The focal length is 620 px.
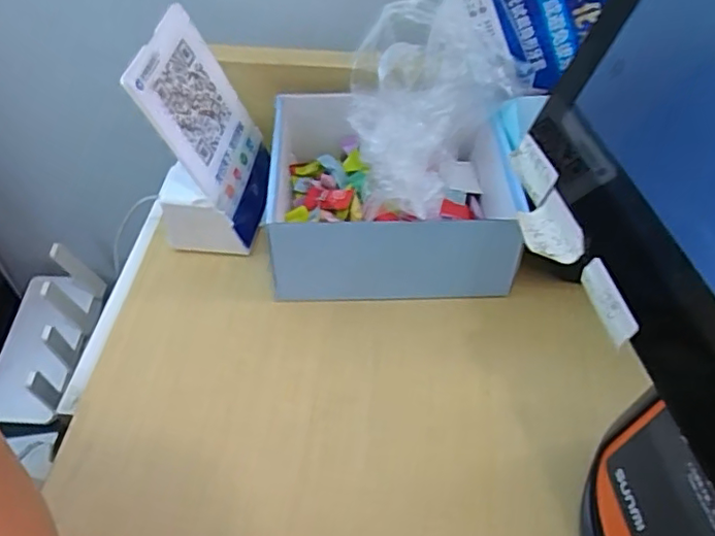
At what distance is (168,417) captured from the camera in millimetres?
418

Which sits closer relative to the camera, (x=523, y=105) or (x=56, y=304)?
(x=523, y=105)

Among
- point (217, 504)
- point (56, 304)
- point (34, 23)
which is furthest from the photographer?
point (56, 304)

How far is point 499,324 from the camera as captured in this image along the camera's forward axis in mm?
469

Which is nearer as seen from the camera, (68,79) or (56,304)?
(68,79)

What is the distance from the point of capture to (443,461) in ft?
1.30

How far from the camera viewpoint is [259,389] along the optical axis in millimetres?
434

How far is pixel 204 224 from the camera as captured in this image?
49.0cm

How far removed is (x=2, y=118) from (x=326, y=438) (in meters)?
0.60

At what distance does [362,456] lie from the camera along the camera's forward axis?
1.311 ft

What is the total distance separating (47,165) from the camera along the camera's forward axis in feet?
2.56

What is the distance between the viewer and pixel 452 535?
0.37 metres

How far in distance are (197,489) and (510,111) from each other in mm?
355

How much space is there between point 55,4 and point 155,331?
38.2 cm

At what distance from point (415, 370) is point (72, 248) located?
0.61 m

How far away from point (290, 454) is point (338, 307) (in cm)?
12.1

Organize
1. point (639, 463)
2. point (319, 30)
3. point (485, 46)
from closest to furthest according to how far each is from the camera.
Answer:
point (639, 463), point (485, 46), point (319, 30)

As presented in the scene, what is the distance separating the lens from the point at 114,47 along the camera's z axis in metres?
0.65

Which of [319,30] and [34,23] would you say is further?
[319,30]

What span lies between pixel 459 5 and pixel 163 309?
1.033ft

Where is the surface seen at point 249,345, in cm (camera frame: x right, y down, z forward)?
(-7.9, 5.7, 45.4)

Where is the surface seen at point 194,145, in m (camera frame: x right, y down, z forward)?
(-0.121, -0.090, 0.462)

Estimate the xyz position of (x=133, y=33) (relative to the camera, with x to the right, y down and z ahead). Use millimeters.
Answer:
(-223, -234, 623)
